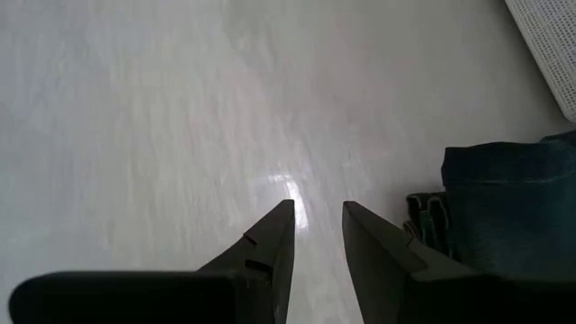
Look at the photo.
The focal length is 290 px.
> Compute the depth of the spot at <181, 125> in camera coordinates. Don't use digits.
Twenty-five centimetres
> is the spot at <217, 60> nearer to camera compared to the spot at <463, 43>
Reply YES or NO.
YES
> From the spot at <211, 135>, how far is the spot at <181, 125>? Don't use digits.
Three centimetres
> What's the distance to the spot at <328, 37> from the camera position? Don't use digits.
Thirty-one centimetres
